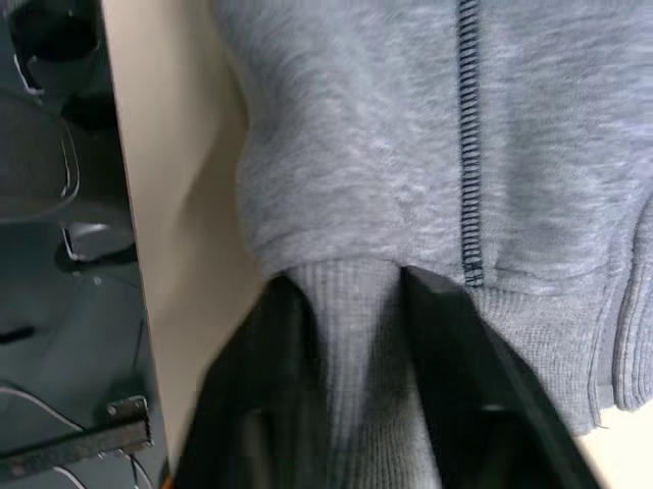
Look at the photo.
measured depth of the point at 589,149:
9.3 centimetres
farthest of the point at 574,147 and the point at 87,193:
the point at 87,193
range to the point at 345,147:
8.1 centimetres
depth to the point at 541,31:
9.5 centimetres
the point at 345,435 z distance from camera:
7.7 centimetres
